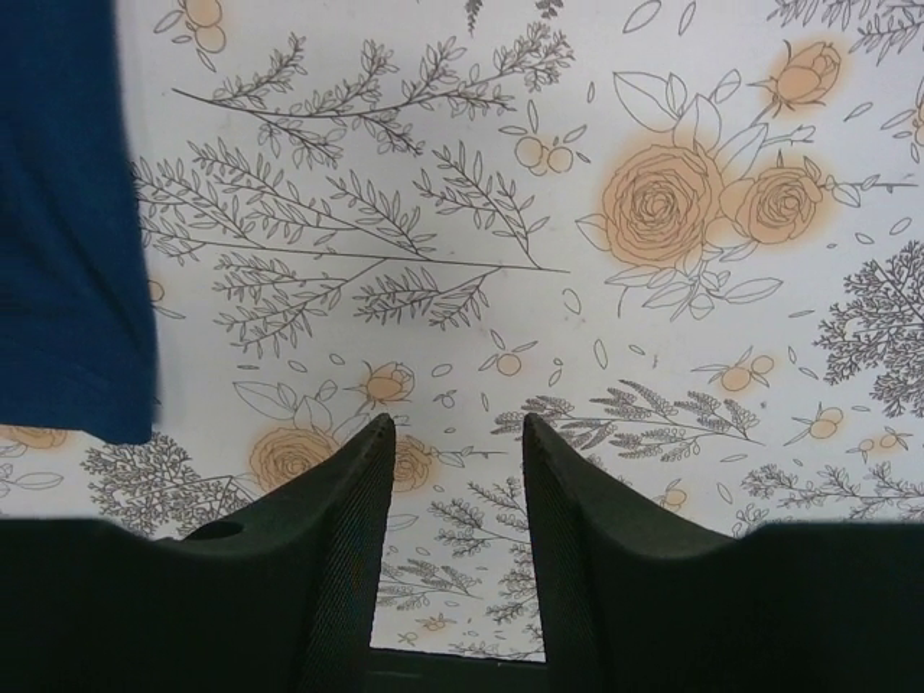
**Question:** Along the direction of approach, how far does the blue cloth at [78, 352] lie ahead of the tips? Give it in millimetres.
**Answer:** 49 mm

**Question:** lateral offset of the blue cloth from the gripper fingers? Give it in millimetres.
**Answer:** 138 mm left

